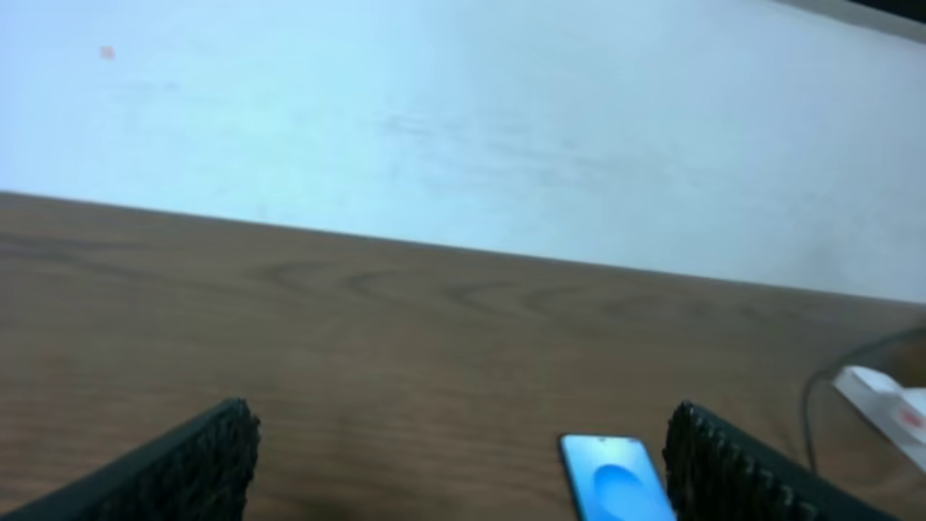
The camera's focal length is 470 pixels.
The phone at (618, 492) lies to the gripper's right.
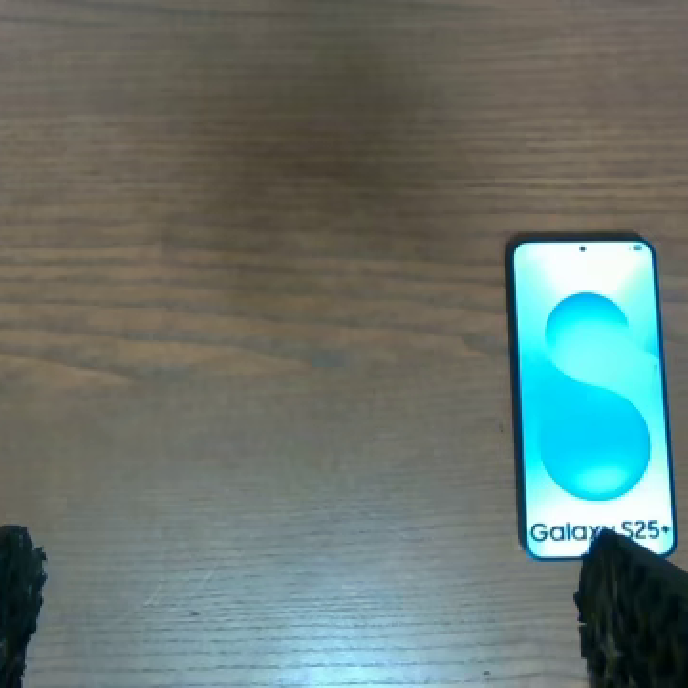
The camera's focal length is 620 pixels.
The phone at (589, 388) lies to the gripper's right.
